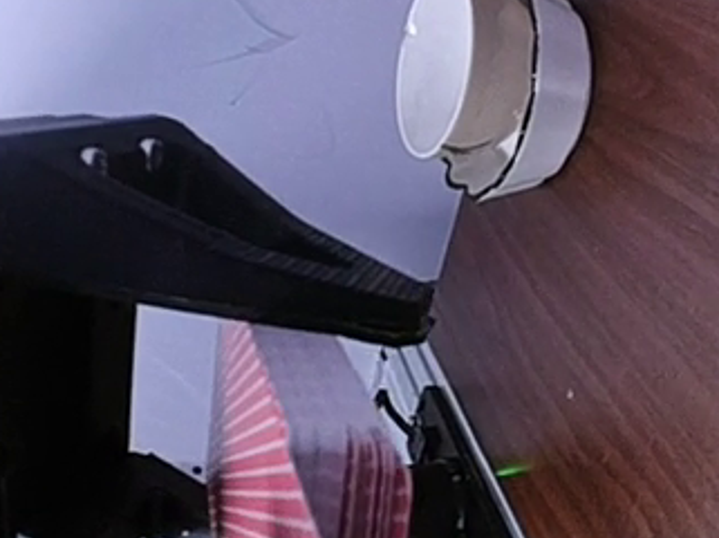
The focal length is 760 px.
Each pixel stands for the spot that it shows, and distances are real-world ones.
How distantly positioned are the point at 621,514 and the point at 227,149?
0.389 m

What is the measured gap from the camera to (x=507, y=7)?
384 mm

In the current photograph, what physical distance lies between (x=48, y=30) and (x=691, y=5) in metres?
0.429

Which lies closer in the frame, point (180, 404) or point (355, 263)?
point (355, 263)

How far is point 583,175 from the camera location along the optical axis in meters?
0.409

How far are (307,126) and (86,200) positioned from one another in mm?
472

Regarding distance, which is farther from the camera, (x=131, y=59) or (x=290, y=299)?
(x=131, y=59)

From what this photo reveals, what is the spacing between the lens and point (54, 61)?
517 millimetres

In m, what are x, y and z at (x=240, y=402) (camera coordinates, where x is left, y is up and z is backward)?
(0.020, -0.023, -0.127)

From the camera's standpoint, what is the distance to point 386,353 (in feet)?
2.311

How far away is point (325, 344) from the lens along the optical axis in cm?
11.9

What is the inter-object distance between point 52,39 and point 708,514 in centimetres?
50.9

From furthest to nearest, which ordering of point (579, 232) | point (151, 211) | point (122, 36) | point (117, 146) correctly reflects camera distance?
point (122, 36) → point (579, 232) → point (117, 146) → point (151, 211)

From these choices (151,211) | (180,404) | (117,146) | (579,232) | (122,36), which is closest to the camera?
(151,211)

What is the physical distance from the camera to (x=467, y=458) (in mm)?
519

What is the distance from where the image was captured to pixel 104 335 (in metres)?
0.171

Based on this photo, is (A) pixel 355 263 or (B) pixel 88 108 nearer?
(A) pixel 355 263

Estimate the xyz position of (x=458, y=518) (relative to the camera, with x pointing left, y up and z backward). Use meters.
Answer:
(-0.066, -0.172, -0.501)

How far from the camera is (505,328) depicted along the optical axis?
0.492 m

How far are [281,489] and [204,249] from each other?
0.041m

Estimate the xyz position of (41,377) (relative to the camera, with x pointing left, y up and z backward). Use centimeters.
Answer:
(6.7, -2.4, -15.2)

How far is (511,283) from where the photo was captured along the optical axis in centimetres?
48.6

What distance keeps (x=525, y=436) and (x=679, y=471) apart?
0.148 metres
